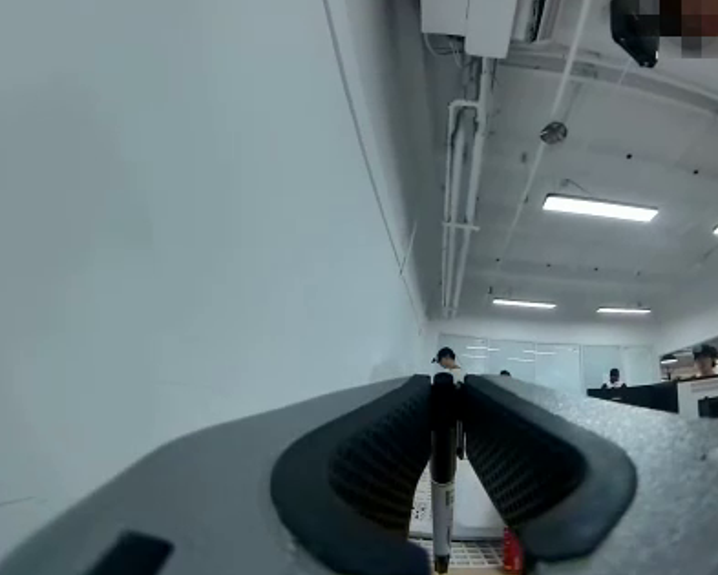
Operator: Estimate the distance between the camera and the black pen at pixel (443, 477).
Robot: About 0.11 m
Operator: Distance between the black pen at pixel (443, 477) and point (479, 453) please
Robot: About 0.03 m
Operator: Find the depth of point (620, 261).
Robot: About 3.65 m
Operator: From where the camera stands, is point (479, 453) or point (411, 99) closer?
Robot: Point (479, 453)
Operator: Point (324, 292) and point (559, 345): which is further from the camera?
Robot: Point (559, 345)
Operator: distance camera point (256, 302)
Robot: About 0.77 m
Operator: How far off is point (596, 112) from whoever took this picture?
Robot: About 1.63 m
